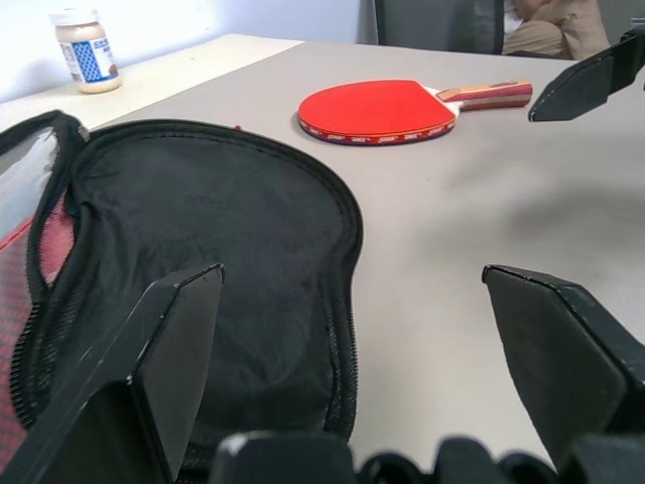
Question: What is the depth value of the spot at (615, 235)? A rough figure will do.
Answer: 25 cm

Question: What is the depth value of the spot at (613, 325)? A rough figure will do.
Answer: 7 cm

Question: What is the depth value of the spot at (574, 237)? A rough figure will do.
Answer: 25 cm

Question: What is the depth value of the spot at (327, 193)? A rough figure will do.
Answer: 30 cm

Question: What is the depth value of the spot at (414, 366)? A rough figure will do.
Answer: 19 cm

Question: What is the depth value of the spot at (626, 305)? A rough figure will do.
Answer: 21 cm

